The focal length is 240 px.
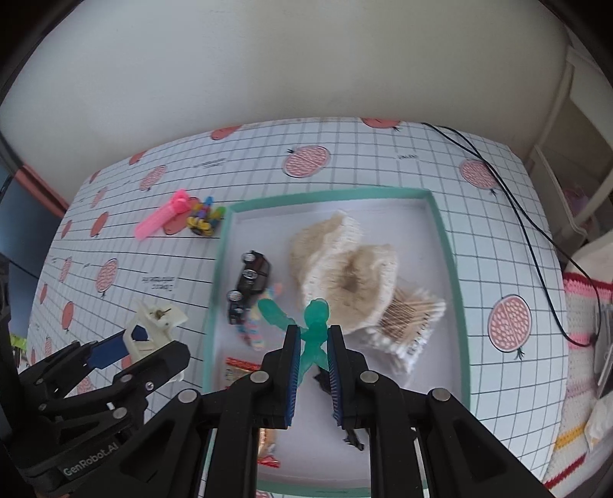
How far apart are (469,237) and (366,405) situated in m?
0.227

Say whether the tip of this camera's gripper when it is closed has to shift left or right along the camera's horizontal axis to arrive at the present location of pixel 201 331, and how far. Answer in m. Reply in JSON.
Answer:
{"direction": "left", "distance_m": 0.118}

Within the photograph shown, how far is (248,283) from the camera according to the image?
21.4 cm

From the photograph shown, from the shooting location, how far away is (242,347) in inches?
8.17

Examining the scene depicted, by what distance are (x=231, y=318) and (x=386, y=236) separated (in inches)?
6.80

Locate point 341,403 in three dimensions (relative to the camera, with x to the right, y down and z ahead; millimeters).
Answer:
(10, 48, 69)

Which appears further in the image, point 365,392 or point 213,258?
point 213,258

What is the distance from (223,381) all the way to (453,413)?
20.4 cm

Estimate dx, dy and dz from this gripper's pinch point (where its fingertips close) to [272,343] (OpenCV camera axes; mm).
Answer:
(-36, 38, 73)

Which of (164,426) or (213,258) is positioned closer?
(164,426)

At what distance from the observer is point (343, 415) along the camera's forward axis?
0.064m

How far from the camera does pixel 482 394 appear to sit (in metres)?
0.149

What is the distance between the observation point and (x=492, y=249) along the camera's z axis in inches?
8.04

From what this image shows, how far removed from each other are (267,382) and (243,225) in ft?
0.729

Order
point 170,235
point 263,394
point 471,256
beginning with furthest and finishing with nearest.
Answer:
point 170,235, point 471,256, point 263,394

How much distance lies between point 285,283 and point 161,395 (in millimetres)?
197

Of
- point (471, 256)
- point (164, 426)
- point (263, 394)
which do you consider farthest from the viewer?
point (471, 256)

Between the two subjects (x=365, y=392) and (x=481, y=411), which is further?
(x=481, y=411)

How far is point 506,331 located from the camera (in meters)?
0.167

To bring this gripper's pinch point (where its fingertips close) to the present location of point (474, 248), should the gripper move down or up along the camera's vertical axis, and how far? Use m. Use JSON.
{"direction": "up", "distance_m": 0.051}

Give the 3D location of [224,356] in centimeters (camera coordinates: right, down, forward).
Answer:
(-8.5, 9.3, 20.7)

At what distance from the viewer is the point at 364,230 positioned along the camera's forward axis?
233mm

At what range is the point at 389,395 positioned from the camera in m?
0.066

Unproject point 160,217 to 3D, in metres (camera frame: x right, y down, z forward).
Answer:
(-0.228, -0.067, 0.298)

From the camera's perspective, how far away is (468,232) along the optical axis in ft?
0.713

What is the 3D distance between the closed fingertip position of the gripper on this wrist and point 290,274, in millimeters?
105

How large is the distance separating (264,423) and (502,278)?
258mm
